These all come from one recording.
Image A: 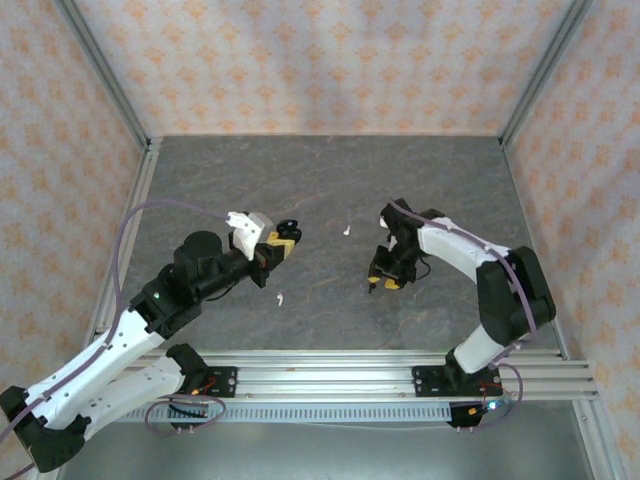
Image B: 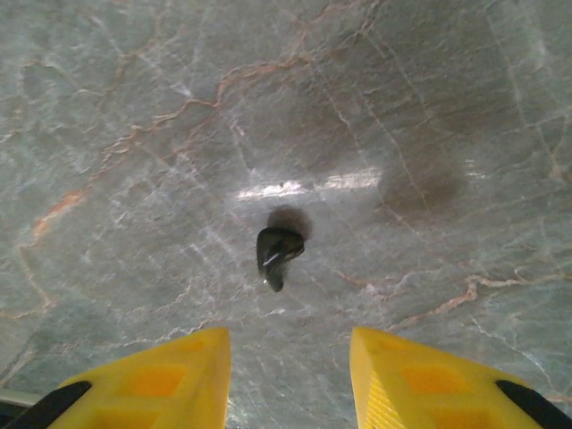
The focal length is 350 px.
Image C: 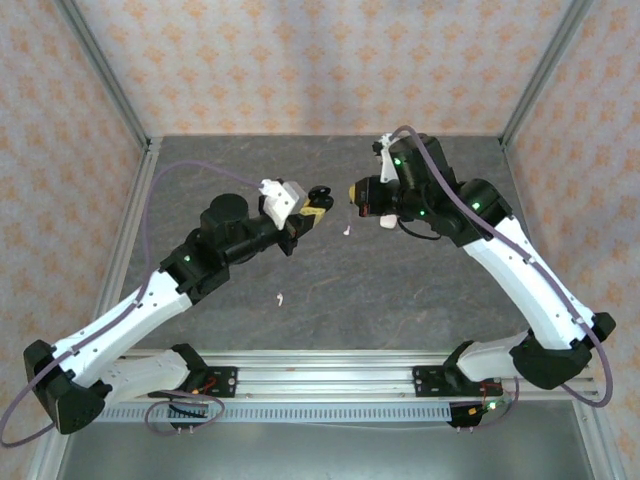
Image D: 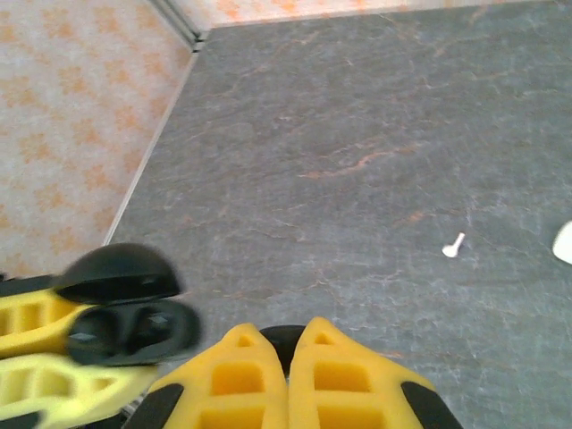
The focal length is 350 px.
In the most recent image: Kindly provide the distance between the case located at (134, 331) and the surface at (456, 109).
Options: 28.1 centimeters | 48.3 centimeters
48.3 centimeters
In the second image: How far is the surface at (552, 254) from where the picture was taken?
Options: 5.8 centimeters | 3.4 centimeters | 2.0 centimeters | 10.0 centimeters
10.0 centimeters
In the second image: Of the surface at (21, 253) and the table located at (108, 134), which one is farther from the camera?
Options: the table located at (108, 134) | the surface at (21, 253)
the surface at (21, 253)
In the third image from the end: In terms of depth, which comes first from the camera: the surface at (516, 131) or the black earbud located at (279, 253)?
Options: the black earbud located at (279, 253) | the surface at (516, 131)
the surface at (516, 131)
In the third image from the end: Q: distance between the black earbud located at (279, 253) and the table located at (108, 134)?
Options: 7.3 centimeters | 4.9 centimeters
7.3 centimeters
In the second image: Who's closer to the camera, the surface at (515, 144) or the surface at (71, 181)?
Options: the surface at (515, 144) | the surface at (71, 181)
the surface at (515, 144)
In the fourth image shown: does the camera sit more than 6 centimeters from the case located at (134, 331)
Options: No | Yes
Yes
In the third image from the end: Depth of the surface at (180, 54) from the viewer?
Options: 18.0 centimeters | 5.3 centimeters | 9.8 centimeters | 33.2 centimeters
9.8 centimeters
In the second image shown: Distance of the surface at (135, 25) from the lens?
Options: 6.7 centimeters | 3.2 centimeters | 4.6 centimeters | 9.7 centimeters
9.7 centimeters
